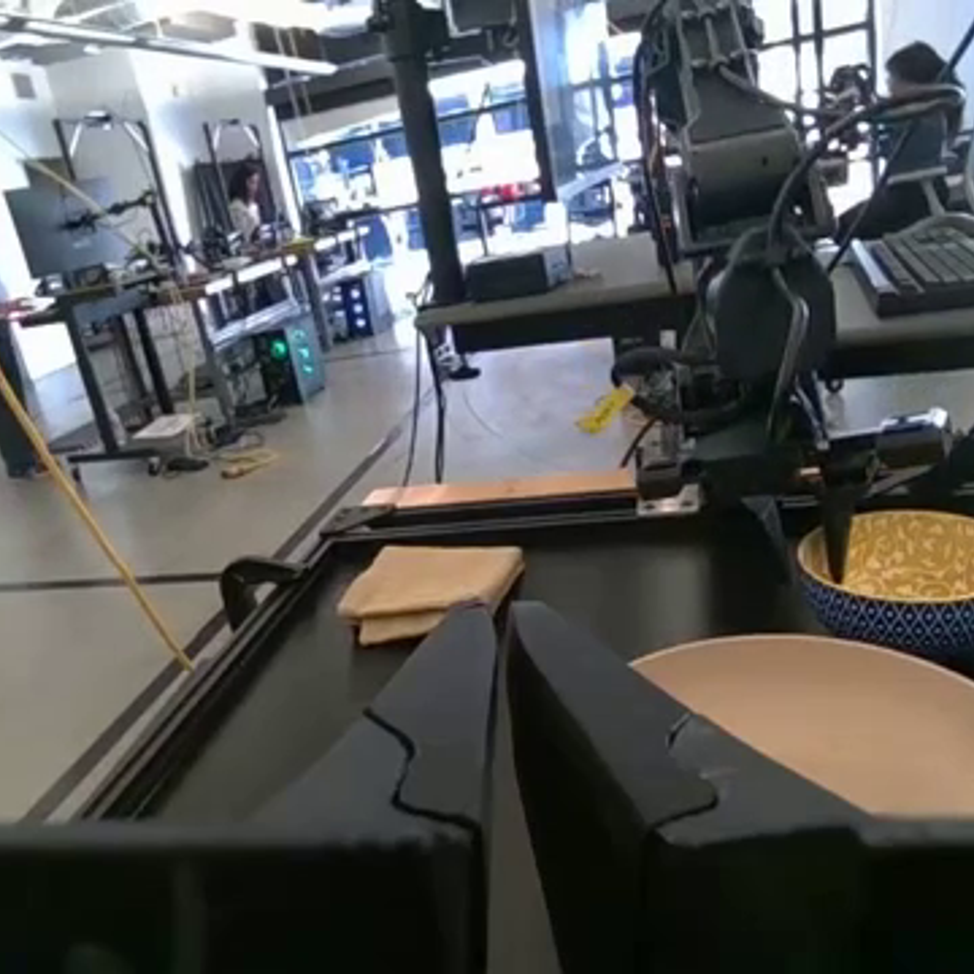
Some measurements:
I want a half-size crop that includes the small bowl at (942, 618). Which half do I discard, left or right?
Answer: left
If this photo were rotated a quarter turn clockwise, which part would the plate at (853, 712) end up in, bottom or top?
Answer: bottom
